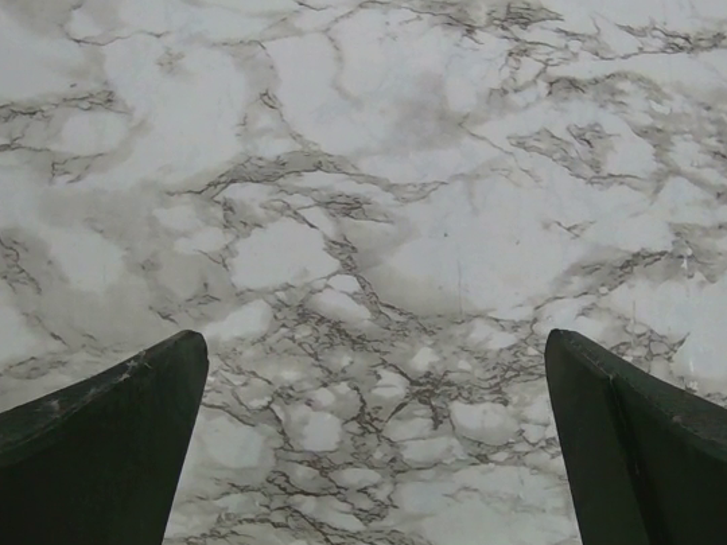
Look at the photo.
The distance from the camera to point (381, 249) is 13.3 in.
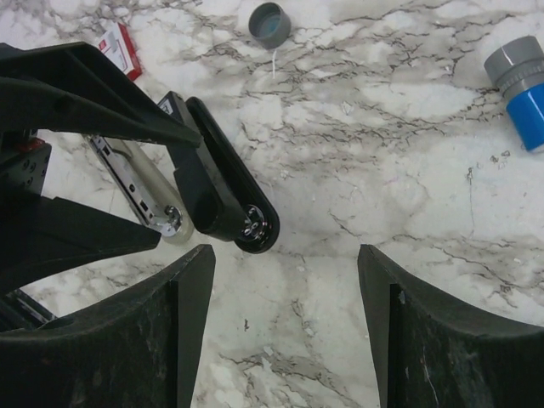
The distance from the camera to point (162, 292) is 3.8 in.
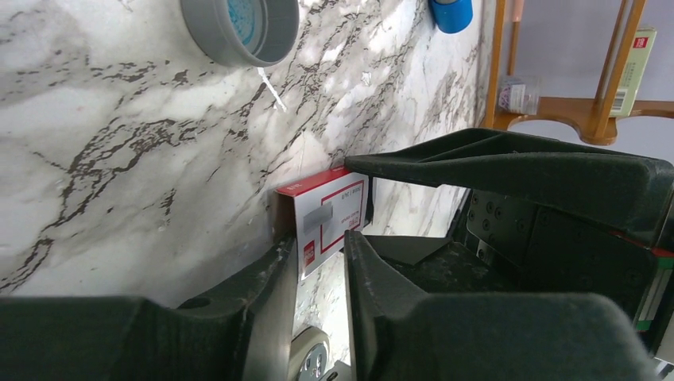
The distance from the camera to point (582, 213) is 4.6 in.
